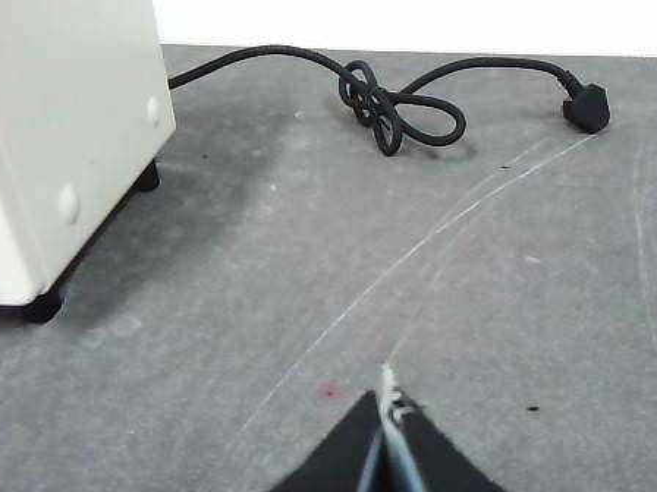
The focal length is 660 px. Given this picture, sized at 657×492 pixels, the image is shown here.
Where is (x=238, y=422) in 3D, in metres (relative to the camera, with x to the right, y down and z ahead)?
(-0.038, 0.074, 0.278)

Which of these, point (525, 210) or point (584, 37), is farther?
point (584, 37)

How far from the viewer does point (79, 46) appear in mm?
337

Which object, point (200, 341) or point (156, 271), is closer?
point (200, 341)

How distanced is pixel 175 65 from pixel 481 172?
1.182ft

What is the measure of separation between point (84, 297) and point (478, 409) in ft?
0.694

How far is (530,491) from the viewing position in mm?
239

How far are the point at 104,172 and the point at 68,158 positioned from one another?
3.7 cm

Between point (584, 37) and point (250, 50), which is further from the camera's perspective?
point (584, 37)

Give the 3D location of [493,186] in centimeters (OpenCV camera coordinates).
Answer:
(11.3, -4.1, 44.9)

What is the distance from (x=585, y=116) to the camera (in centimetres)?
50.8

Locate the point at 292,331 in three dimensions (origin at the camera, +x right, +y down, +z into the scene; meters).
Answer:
(-0.018, 0.042, 0.327)

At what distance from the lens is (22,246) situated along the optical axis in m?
0.295

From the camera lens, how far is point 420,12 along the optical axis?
69.2 cm

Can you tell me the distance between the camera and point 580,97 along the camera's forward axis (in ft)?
1.657

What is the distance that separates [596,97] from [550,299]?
24.0cm

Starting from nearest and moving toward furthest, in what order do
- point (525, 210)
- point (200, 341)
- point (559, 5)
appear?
point (200, 341), point (525, 210), point (559, 5)

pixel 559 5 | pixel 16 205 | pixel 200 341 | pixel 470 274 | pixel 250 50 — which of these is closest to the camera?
pixel 16 205

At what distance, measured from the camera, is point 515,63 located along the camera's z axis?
537mm

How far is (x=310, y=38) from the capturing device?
28.67 inches

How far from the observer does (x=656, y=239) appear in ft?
1.250

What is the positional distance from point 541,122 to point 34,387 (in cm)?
41.8

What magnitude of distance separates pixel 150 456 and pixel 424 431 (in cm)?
18.9
